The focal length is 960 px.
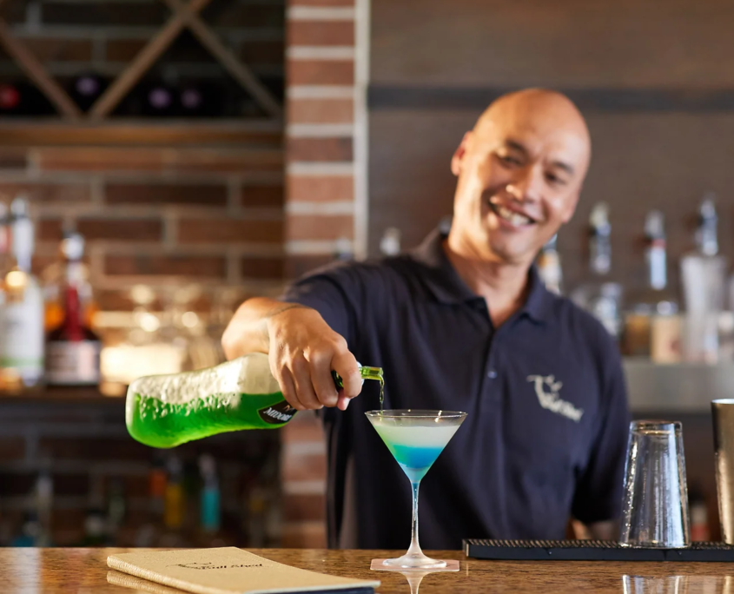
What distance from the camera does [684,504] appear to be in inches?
47.6

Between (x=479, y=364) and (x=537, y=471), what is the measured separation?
21 cm

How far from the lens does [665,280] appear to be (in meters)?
2.53

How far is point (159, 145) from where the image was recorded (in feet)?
7.89

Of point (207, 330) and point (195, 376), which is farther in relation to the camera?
point (207, 330)

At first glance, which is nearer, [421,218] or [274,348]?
[274,348]

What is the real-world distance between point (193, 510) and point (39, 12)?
141cm

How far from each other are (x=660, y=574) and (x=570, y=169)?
2.94ft

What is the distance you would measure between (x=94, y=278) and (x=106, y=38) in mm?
653

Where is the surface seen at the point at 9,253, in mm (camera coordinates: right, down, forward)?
(-905, -111, 2428)

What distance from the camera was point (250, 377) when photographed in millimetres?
1188

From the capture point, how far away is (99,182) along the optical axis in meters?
2.64

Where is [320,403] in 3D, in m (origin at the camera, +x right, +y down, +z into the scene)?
(-0.05, 0.12, 1.09)

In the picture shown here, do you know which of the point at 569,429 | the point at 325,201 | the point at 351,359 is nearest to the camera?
the point at 351,359

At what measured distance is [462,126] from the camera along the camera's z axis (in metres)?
2.48

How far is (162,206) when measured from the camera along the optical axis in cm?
263

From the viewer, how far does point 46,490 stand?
8.18 feet

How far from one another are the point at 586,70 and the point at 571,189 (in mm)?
757

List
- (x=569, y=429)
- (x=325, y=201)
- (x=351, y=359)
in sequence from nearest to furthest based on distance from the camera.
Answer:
1. (x=351, y=359)
2. (x=569, y=429)
3. (x=325, y=201)

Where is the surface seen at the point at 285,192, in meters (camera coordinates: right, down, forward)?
(-0.22, -0.28, 2.58)

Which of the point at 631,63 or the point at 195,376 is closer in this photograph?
the point at 195,376

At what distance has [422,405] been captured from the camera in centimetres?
166

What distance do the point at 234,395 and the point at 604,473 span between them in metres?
0.87
